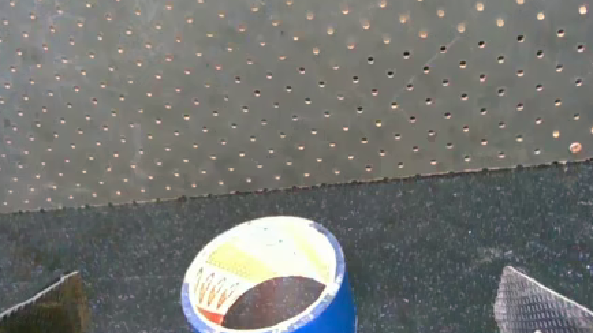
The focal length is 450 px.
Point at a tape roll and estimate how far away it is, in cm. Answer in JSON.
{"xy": [268, 300], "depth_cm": 28.5}
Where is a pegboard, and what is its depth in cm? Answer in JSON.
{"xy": [398, 33], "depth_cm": 31.7}
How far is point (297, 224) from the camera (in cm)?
27.1
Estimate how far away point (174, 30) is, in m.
0.343
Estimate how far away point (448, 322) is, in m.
0.251
